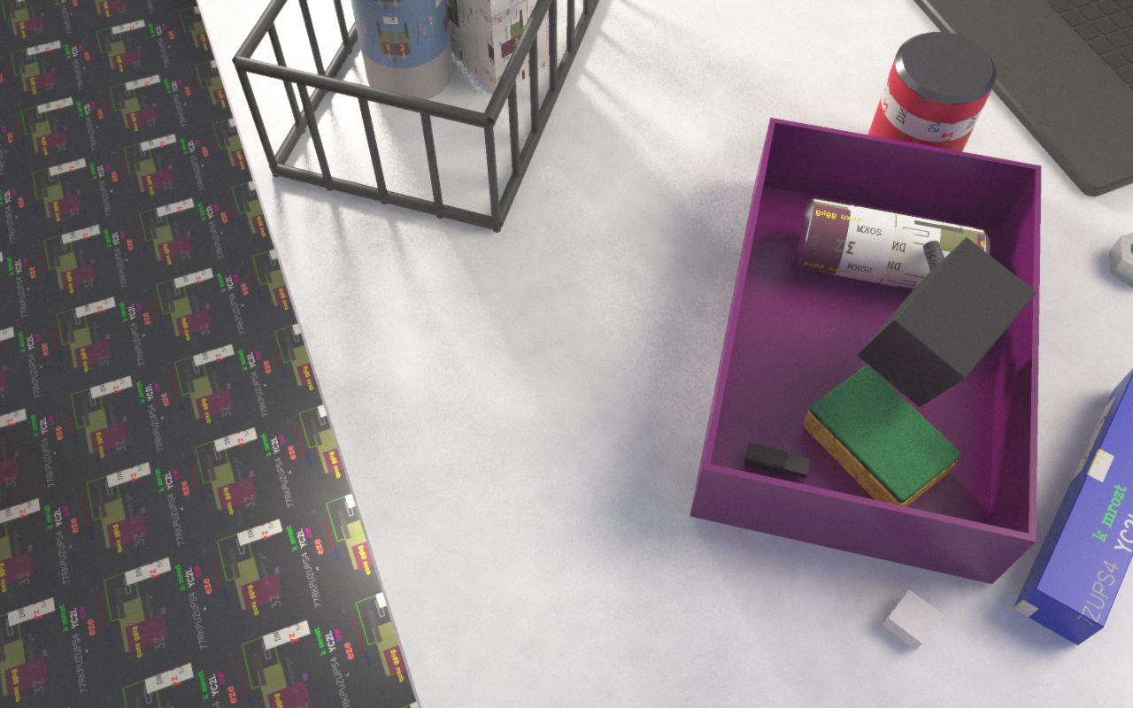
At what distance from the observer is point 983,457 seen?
742 millimetres

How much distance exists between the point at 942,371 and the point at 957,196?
233 mm

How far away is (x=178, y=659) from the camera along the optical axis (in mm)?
1510

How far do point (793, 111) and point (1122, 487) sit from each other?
15.86 inches

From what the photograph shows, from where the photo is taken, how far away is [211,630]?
153.2 centimetres

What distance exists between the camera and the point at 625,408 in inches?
30.06

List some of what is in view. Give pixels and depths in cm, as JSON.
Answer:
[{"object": "block", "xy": [913, 619], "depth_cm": 67.0}]

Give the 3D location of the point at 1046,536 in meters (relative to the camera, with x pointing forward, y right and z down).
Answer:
(0.711, 0.319, 0.121)

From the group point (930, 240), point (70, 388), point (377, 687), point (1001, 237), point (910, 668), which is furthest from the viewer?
point (70, 388)

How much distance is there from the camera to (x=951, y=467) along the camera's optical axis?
72.2 cm

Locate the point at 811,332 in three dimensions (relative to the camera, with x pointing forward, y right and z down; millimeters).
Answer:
(794, 182, -16)

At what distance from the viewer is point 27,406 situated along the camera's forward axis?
1719 mm

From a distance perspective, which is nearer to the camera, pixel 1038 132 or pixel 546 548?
pixel 546 548

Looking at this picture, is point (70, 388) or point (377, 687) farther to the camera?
point (70, 388)

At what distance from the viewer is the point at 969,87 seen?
2.551 ft

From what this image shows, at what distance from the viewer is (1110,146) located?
0.879m

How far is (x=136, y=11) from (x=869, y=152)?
1.860 m

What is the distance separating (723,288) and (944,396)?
0.584ft
